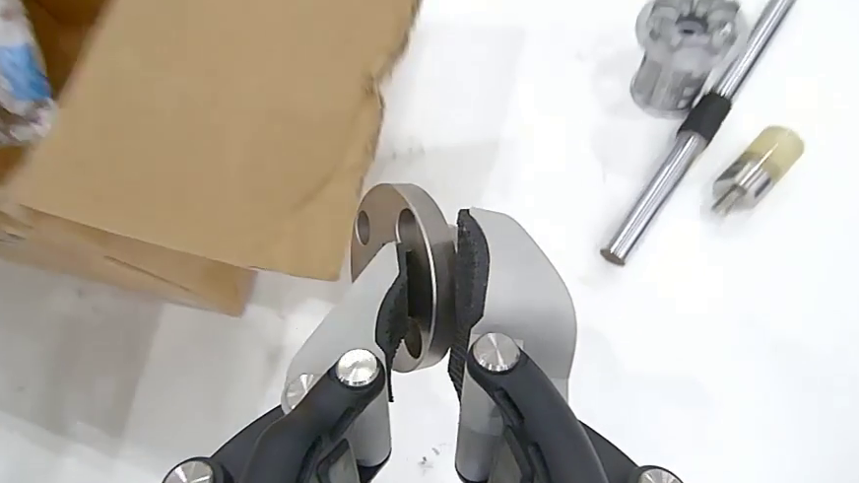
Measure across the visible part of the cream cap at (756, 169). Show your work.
Physical span ≈ 6.1 cm
Edge pixels: (716, 212), (793, 132)
Span in the image = sqrt((793 - 716)^2 + (212 - 132)^2) = 111 px
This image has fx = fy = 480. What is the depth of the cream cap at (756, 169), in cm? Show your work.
Distance from the camera = focal length * physical span / span in the image = 480 * 6.1 / 111 = 26.4 cm
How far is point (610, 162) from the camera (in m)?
0.29
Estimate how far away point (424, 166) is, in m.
0.32
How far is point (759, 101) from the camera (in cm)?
28.6
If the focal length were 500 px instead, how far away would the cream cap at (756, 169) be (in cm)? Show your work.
Distance from the camera = focal length * physical span / span in the image = 500 * 6.1 / 111 = 27.5 cm
